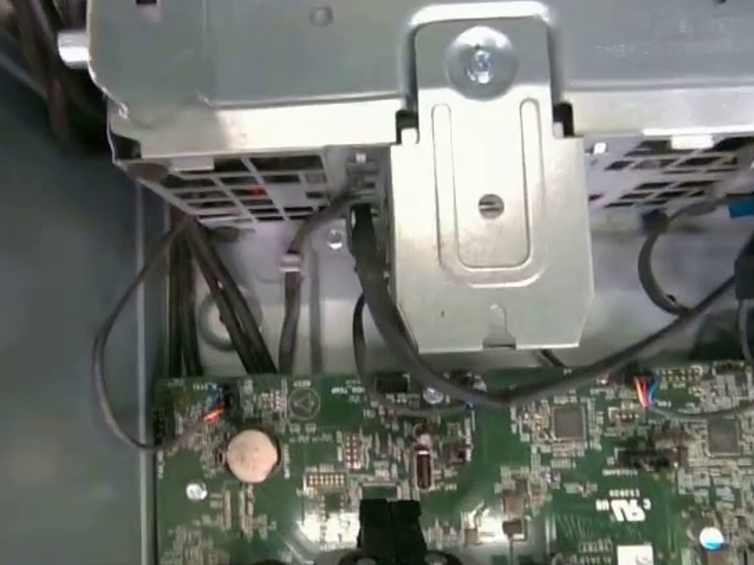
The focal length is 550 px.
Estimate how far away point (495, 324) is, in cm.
13.4
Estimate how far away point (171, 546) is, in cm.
21.5
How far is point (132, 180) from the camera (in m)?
0.211
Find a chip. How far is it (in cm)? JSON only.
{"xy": [722, 431], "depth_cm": 20.8}
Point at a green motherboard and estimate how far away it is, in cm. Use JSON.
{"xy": [643, 503], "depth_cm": 20.8}
